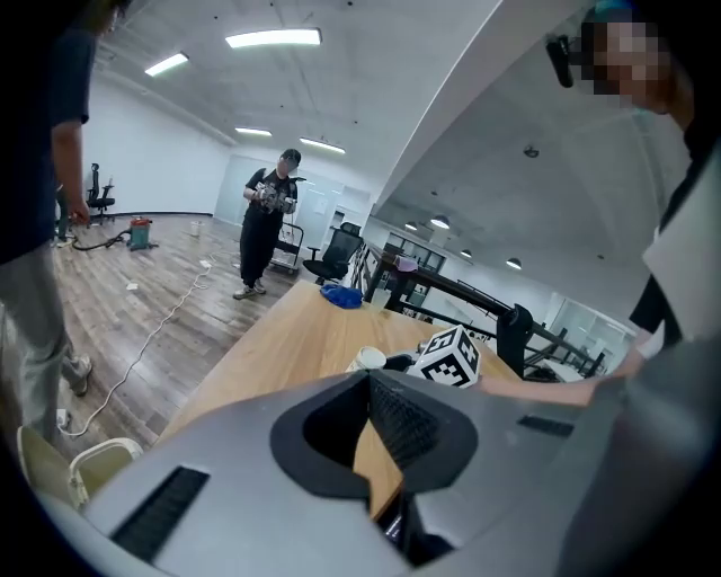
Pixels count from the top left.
For this image, determine the depth of the surface at column 457, row 364. Report lengths in centimetres. No need to be exact. 19 centimetres
Distance of the surface at column 337, row 319 from camera < 31 centimetres? True or false? False
does the camera sit more than 50 centimetres from the surface at column 477, row 362
True or false? False
Compute the depth of the surface at column 227, row 184 in camera coordinates. Report lengths in centimetres. No need to be exact. 428 centimetres
For this image, determine the depth of the surface at column 223, row 272. Report lengths in centimetres. No need to be exact. 197 centimetres
Measure the surface at column 337, row 319 to the surface at column 358, row 220, straight line. Report lengths in centimetres. No need to be exact. 521 centimetres
The surface at column 274, row 347 — depth, in centimetres? No need to be exact. 36 centimetres
